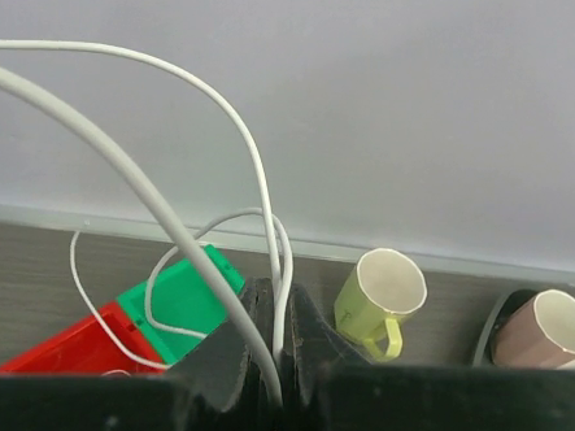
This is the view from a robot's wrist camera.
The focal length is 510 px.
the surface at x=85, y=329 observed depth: 18.7 inches
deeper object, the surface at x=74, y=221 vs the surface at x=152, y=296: the surface at x=74, y=221
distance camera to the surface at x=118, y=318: 19.2 inches
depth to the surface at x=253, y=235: 27.3 inches
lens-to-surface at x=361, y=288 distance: 21.3 inches
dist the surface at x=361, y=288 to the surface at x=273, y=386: 18.3 inches
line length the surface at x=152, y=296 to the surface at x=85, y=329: 3.0 inches
